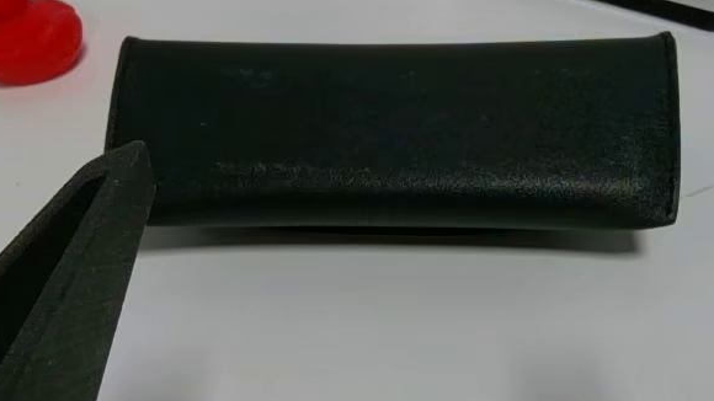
Question: i need the depth for the point at [671, 352]
(in meters) Digits only.
Answer: 0.214

Question: What's nearer the camera in this picture, the point at [170, 319] or the point at [113, 172]?
Answer: point at [113, 172]

Question: What distance is the point at [315, 57] from the camera at (meters)? Digits only.
Answer: 0.243

